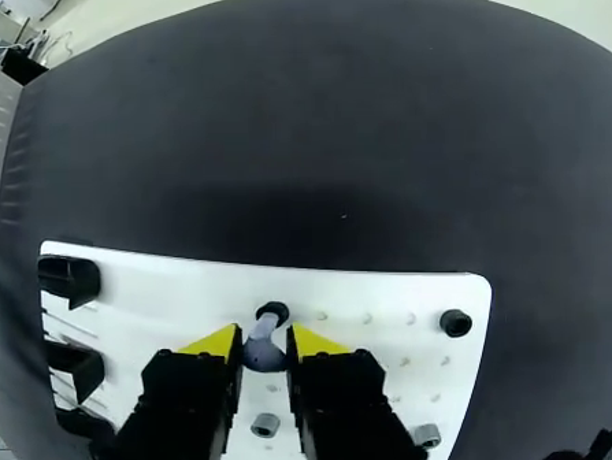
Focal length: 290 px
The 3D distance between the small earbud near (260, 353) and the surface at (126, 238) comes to 0.111 meters.
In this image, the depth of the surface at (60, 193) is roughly 0.165 meters.
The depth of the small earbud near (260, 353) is 0.095 meters.
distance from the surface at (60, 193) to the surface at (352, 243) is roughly 0.216 meters
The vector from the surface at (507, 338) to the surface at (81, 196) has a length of 0.273 meters.
